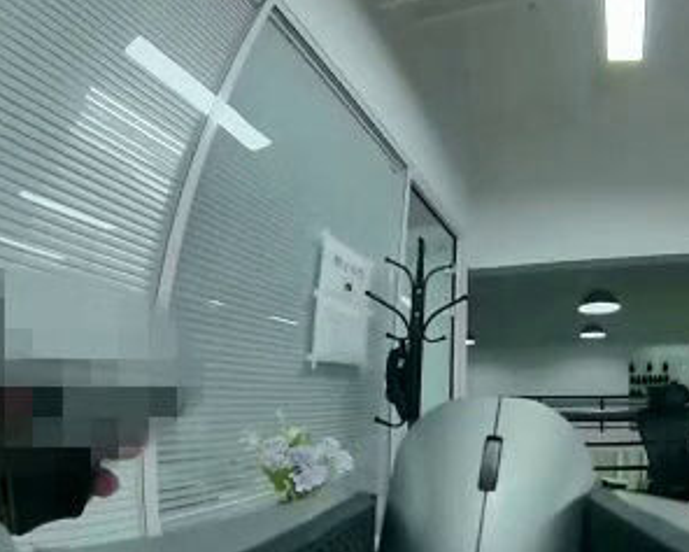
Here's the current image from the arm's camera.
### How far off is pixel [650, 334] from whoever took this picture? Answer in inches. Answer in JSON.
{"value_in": 139.8}

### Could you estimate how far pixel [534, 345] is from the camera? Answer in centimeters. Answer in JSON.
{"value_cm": 456.5}

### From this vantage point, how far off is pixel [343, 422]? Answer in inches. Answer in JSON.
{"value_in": 51.2}

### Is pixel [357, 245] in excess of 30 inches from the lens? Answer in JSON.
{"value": true}

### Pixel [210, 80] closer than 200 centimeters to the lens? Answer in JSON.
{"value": true}

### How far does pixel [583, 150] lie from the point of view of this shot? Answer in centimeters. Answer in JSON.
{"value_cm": 240.8}

